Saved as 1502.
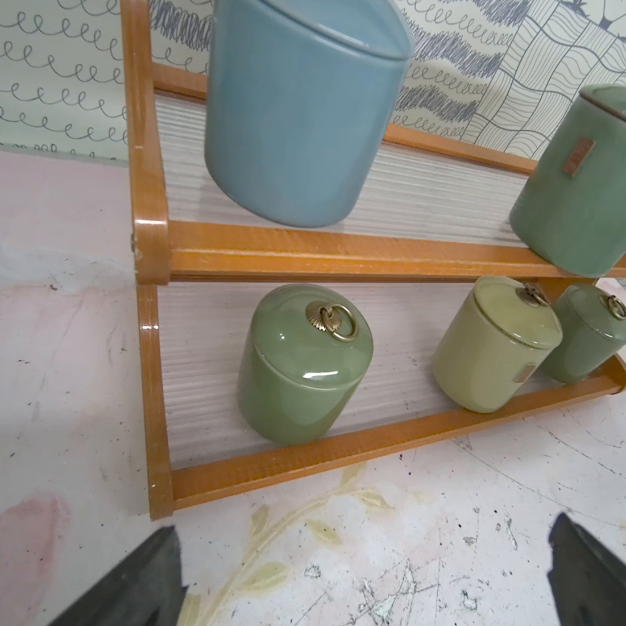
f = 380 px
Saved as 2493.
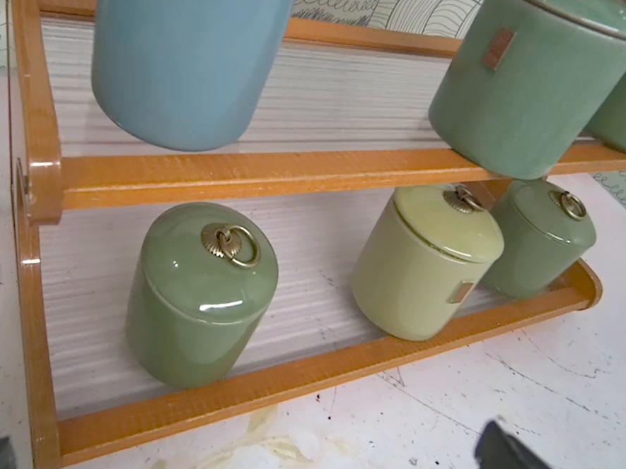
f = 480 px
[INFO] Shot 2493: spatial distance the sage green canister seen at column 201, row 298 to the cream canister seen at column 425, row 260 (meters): 0.156
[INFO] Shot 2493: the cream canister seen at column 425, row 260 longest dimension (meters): 0.109
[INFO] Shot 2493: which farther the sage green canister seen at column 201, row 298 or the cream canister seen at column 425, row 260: cream canister
